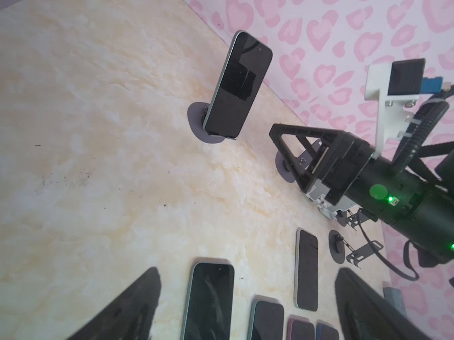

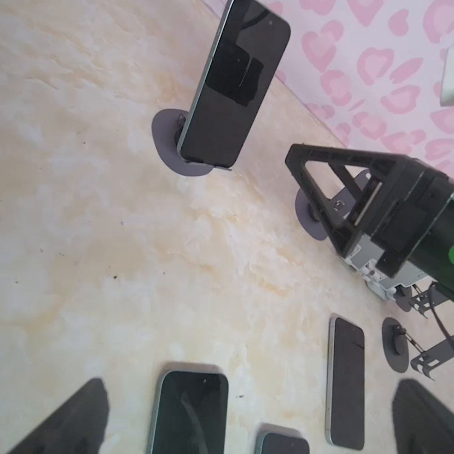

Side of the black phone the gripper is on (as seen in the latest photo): left
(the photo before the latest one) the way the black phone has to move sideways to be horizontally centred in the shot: left.
